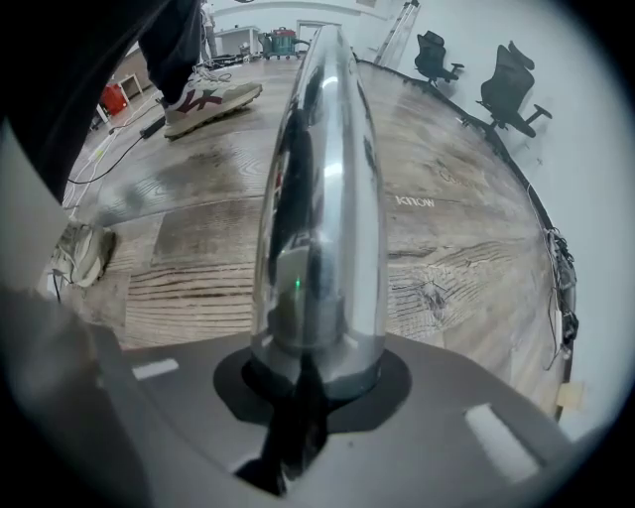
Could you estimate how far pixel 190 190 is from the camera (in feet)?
0.568

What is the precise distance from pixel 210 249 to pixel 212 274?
1.13 inches

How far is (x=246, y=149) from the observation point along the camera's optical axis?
217mm

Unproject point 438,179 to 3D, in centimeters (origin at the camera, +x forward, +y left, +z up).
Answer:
(24.9, -25.4, 14.6)

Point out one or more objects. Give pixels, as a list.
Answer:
- metal tube (322,199)
- shoe (204,103)

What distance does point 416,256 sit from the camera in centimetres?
16.6

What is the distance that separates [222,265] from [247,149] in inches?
8.09

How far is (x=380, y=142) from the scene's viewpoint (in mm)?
272

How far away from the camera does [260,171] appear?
0.197 m

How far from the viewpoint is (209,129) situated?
248 mm

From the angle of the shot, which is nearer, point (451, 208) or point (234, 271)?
point (234, 271)

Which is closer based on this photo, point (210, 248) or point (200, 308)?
point (200, 308)

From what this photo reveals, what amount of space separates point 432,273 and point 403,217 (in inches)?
3.24

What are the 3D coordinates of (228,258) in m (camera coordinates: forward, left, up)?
(0.142, 0.092, -0.010)

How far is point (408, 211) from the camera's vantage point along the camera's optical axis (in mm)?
194

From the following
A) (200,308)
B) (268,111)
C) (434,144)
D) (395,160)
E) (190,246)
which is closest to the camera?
(200,308)

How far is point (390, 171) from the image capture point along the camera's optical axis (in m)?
0.228

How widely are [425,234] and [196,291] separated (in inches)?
11.17
